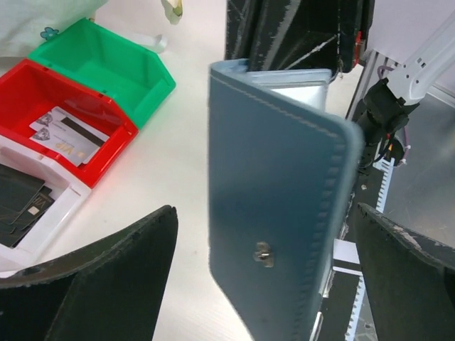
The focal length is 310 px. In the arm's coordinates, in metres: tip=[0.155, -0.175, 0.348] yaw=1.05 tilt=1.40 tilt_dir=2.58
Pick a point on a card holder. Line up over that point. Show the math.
Card holder: at (285, 148)
Where the gripper would land: (264, 209)
Gap right in the image ≈ -0.005 m, ignoring height (the point only appears right of the landing spot because of the viewpoint)
Gap up in the image ≈ -0.001 m
Image right, in the arm's axes = (cos(yaw), sin(yaw)) = (cos(1.05), sin(1.05)) = (0.498, 0.867)
Image up, in the arm's axes = (-sin(yaw), cos(yaw)) = (-0.867, 0.498)
Move = gap right * image right + gap up * image up = -0.005 * (0.498, 0.867) + (-0.001) * (-0.867, 0.498) = (-0.002, -0.005) m
New position = tip + move = (0.155, -0.175) + (-0.002, -0.005) = (0.153, -0.180) m
Length of the move = sqrt((-0.002)^2 + (-0.005)^2) = 0.005 m
Lined up before moving (within 0.02 m)? 0.005 < 0.02, so yes
